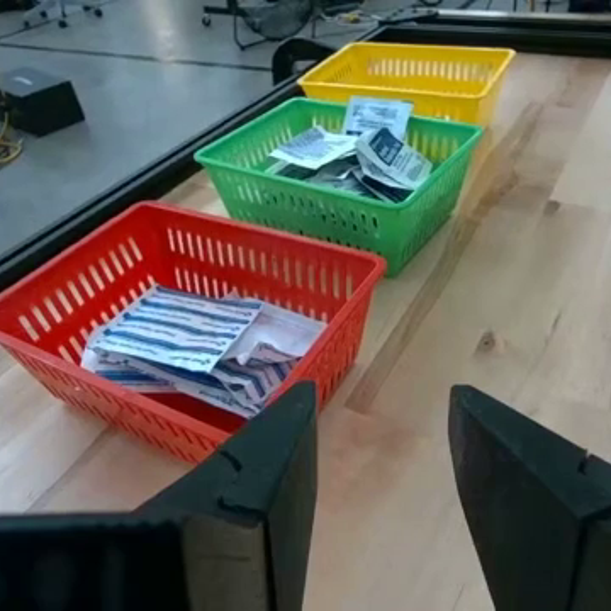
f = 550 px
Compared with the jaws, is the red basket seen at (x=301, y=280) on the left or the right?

left

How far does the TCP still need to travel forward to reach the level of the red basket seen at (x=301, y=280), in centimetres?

16.9 centimetres

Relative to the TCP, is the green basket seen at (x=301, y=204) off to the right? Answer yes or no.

no

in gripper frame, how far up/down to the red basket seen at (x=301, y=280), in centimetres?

down 2.5 centimetres

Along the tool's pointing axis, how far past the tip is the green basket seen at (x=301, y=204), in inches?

9.0 inches

